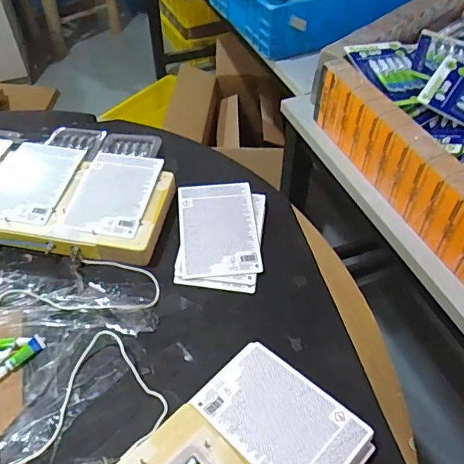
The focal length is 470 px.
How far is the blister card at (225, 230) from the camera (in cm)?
71.3
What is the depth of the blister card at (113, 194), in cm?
73.3
